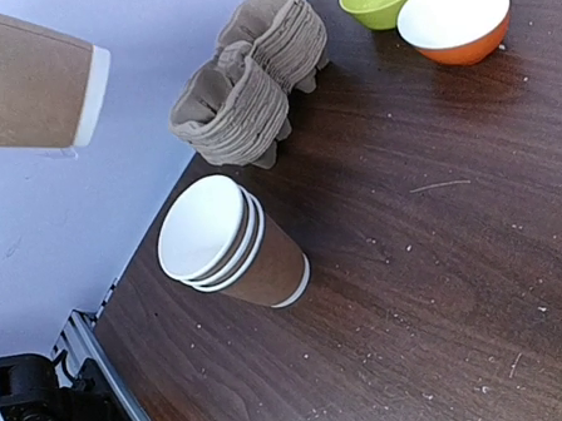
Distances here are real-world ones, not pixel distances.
point [413, 326] / point [452, 365] distance: 0.045 metres
point [309, 384] / point [531, 367] distance: 0.178 metres
3D distance between point [121, 128] and point [474, 9]: 0.485 metres
greater camera distance (point [121, 128], point [531, 367]): point [121, 128]
